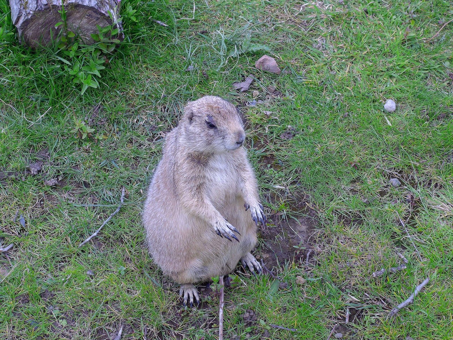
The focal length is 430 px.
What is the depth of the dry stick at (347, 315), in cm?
436.3
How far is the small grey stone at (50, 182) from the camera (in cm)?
543.0
